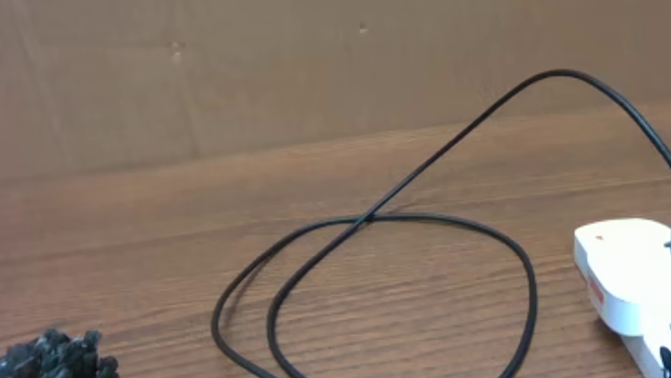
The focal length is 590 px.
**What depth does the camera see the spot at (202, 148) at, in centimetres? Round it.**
65cm

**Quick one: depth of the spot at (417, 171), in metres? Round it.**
0.51m

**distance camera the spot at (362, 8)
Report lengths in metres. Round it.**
0.58m

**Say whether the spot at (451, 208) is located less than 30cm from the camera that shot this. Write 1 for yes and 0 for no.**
0

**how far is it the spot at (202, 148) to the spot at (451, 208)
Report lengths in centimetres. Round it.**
30cm

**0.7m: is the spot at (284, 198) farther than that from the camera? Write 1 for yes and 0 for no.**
0

